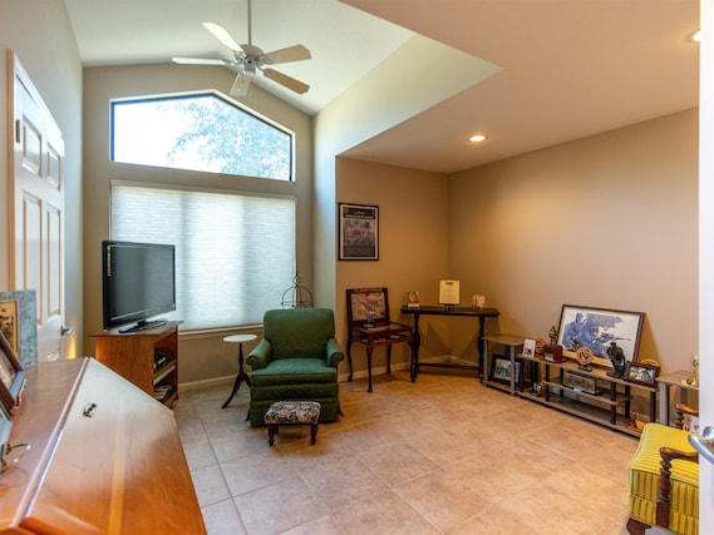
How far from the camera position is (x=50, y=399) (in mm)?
913

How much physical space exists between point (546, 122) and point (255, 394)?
3.49 meters

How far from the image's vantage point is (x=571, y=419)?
319 cm

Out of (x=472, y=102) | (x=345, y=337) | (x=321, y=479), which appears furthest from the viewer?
(x=345, y=337)

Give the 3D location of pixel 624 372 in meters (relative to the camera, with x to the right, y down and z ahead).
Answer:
(2.22, 0.88, 2.94)

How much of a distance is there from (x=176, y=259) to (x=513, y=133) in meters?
3.70

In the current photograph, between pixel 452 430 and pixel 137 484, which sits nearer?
pixel 137 484

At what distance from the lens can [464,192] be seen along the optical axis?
15.6 feet

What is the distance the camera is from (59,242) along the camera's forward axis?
87.7 inches

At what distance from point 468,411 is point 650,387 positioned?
1416mm

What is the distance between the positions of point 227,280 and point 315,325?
1.24 m

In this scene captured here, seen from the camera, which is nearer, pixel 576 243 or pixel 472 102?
pixel 472 102

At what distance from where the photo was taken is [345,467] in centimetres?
238

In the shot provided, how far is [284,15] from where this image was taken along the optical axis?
287 centimetres

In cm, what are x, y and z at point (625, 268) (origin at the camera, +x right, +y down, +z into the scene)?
(244, 1, 323)

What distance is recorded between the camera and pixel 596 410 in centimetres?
328

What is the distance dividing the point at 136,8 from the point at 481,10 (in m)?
2.61

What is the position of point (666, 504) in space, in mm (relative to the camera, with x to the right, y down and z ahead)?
(1437, 1102, 1649)

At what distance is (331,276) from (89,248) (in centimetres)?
247

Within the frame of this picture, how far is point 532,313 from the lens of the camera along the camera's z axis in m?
3.98

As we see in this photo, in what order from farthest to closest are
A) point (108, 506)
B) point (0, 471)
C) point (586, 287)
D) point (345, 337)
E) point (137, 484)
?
1. point (345, 337)
2. point (586, 287)
3. point (137, 484)
4. point (108, 506)
5. point (0, 471)

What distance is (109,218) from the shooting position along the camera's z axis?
3.42 metres

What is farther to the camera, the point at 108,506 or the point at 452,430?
the point at 452,430
